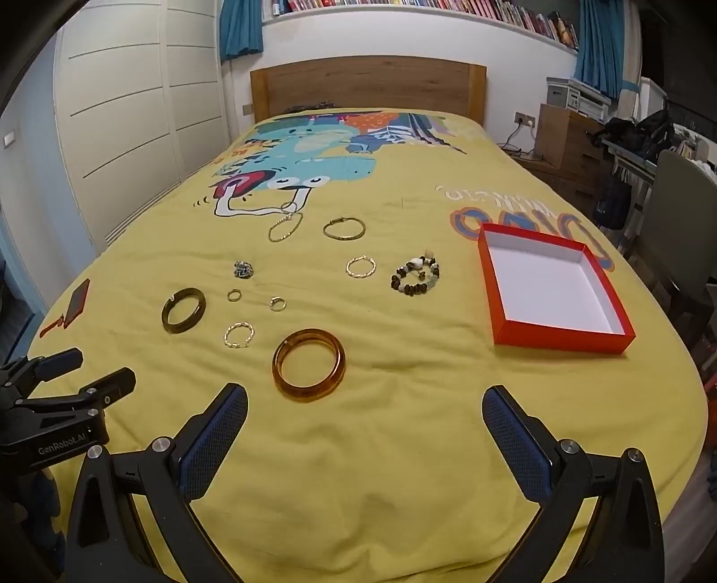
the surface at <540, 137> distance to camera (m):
1.394
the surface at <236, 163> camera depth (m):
0.856
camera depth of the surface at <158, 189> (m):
1.067
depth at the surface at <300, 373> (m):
0.261
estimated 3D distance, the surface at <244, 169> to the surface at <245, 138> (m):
0.714
